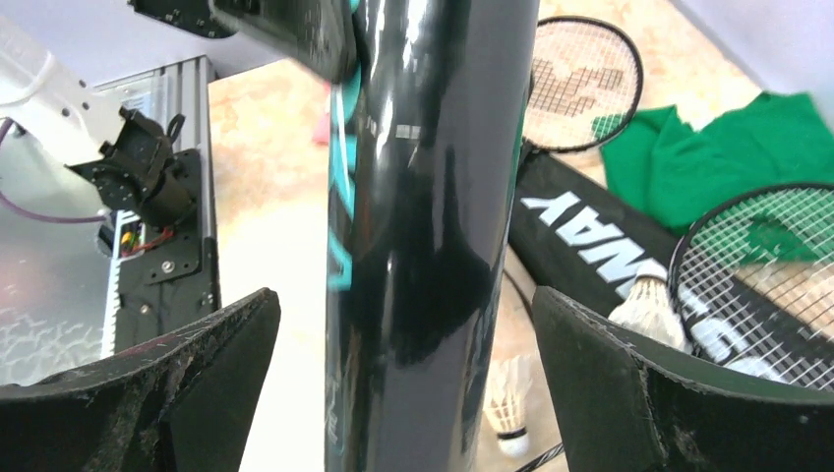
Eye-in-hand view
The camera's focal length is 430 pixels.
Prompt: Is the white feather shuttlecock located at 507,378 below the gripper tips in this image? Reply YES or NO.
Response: YES.

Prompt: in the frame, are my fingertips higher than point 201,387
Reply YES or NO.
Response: YES.

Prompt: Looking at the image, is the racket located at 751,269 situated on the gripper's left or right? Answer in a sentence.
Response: Compared with the jaws, the racket located at 751,269 is off to the right.

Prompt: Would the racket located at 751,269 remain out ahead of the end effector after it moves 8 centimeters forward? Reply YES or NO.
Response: YES

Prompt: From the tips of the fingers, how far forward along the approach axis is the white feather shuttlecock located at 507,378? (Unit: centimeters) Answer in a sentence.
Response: Along where the gripper points, the separation between its tips and the white feather shuttlecock located at 507,378 is 6.3 centimeters.

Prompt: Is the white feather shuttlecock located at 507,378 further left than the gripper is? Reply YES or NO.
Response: NO

